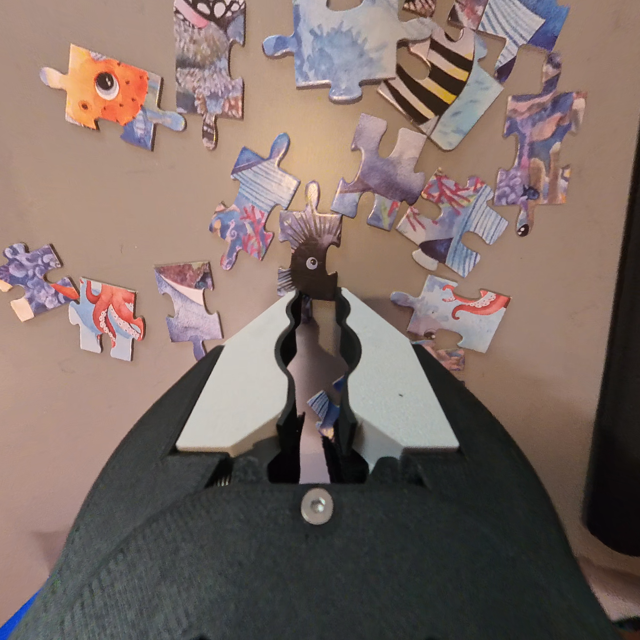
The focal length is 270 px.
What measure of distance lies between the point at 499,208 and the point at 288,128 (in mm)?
115

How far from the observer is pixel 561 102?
0.12 m

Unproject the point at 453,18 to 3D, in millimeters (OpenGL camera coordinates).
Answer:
(59, 134, -119)

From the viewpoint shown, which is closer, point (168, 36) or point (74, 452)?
point (168, 36)

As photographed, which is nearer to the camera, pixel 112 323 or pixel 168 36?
pixel 168 36

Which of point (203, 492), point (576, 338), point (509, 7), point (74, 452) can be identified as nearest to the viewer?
point (203, 492)

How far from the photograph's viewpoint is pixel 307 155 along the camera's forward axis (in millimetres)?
138

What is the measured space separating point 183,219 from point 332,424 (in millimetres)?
152

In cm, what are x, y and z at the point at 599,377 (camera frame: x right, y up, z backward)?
(16.0, -3.3, -15.4)

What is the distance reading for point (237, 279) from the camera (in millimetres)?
157

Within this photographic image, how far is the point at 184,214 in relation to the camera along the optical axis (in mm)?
149

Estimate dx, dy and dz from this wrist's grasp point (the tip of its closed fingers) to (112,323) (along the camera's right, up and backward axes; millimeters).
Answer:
(-130, -17, -16)

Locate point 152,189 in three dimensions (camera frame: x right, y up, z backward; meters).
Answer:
(-0.092, 0.072, -0.147)

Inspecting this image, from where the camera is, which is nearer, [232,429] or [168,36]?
[232,429]

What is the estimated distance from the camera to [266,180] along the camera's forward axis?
0.14 metres

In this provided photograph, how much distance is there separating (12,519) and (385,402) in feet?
1.10

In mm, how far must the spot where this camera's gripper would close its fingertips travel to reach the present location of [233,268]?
52

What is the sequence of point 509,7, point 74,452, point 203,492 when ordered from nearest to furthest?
point 203,492 < point 509,7 < point 74,452

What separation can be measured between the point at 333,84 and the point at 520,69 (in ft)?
0.28

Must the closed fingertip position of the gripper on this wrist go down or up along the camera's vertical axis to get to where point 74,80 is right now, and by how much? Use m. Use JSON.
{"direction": "up", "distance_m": 0.106}

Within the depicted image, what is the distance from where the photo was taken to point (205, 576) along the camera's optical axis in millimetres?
41

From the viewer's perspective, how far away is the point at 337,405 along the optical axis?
171mm

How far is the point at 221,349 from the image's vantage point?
0.09 metres

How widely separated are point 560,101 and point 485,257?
0.07 m

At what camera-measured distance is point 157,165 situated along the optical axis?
144 millimetres

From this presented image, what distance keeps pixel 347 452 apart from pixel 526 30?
9.35 inches

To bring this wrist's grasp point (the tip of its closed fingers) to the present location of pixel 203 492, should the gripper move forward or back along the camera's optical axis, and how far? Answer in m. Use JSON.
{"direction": "back", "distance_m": 0.100}
